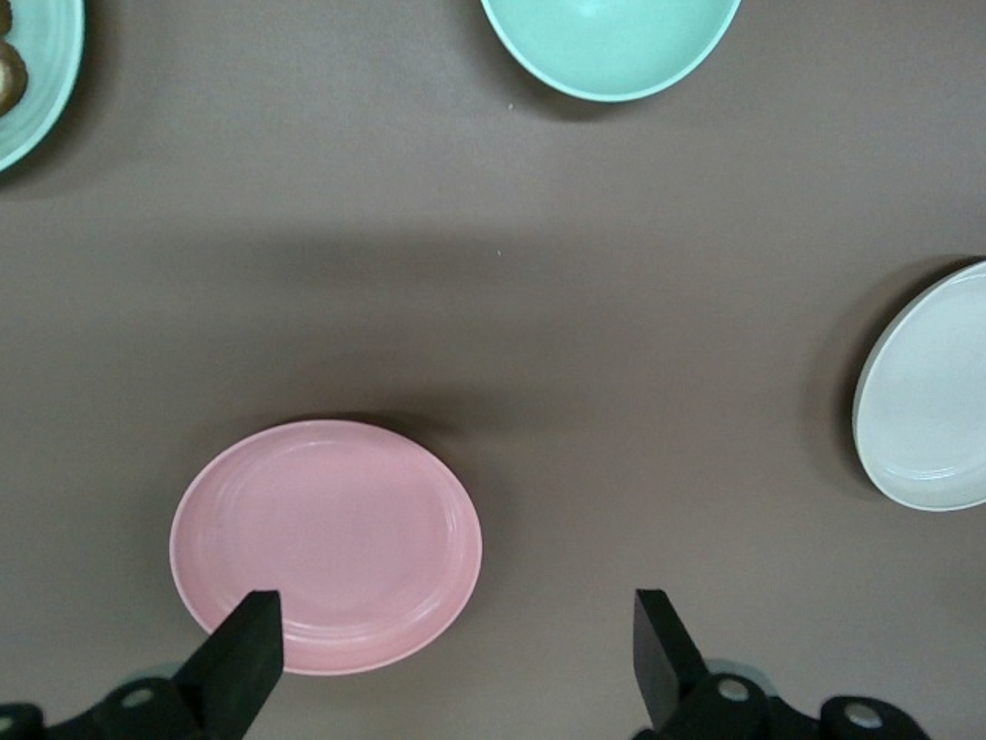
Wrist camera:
How far apart sideways are the gripper tips and the blue plate at (46, 34), and in what direction? [inches] Round it.
Just about 8 in to the left.
Measure how far the pink plate at (341, 515) is from the gripper's fingertips. [inches] Round it.
About 10 in straight-line.
my fingertips and the green bowl at (596, 50): how far apart? [inches] Round it.
11 in in a straight line.
Approach-axis distance from fingertips to the blue plate at (46, 34), please. [inches] Round it.
6 in or so.
